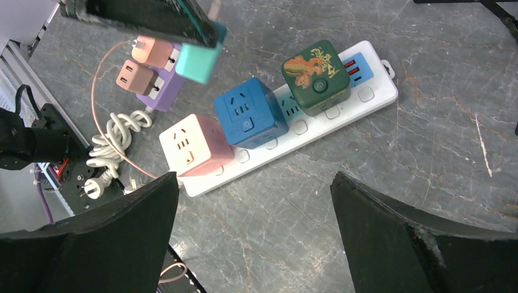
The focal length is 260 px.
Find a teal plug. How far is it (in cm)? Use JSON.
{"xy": [198, 57], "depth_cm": 18.9}
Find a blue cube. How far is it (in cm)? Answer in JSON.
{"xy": [250, 116], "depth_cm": 28.3}
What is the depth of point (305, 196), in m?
0.35
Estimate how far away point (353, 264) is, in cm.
11.5
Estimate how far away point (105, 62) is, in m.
0.49
